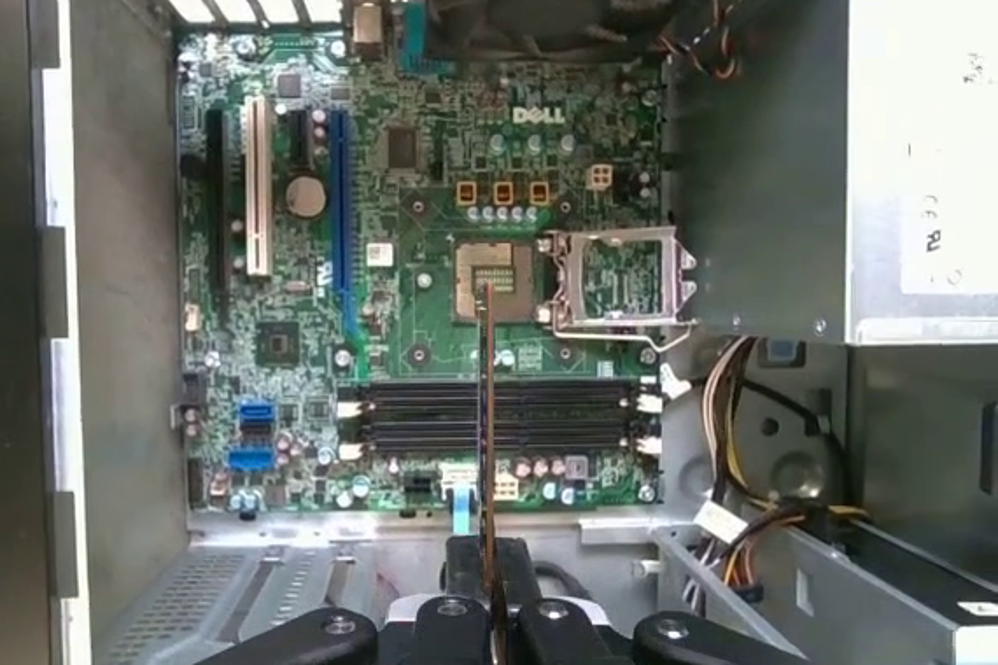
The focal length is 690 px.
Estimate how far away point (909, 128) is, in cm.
21.4
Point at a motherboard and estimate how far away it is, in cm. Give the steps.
Location: (370, 181)
Opposite edges: (420, 25), (420, 513)
Span in the image = 513 - 25 = 488 px
True span ≈ 24.0 cm
Depth = focal length · true span / span in the image = 690 · 24.0 / 488 = 33.9 cm
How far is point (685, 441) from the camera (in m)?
0.374
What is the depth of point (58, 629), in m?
0.206
